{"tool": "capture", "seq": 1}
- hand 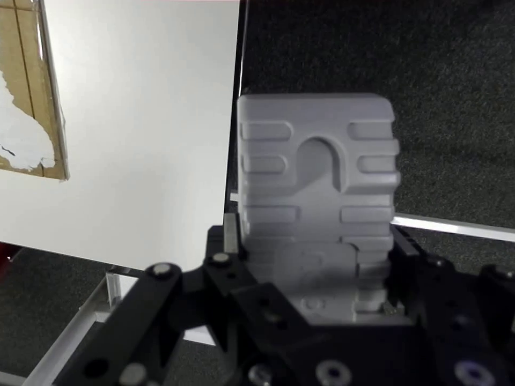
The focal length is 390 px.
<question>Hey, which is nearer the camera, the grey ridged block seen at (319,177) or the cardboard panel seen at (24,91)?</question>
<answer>grey ridged block</answer>
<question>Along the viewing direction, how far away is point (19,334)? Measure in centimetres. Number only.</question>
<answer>190.0</answer>
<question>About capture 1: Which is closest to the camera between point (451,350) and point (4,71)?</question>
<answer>point (451,350)</answer>
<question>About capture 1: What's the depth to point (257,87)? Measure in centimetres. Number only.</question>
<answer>115.7</answer>
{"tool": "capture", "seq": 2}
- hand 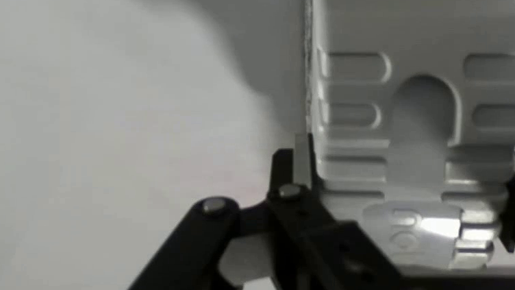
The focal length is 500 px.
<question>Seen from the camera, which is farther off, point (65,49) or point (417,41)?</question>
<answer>point (65,49)</answer>
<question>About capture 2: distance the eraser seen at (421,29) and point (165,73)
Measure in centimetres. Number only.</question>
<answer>9.7</answer>
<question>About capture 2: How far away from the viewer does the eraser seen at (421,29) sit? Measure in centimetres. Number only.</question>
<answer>12.4</answer>
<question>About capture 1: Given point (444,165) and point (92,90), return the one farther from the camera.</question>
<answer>point (444,165)</answer>
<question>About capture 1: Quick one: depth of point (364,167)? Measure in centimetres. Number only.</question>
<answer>13.7</answer>
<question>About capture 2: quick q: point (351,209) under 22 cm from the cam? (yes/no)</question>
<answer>yes</answer>
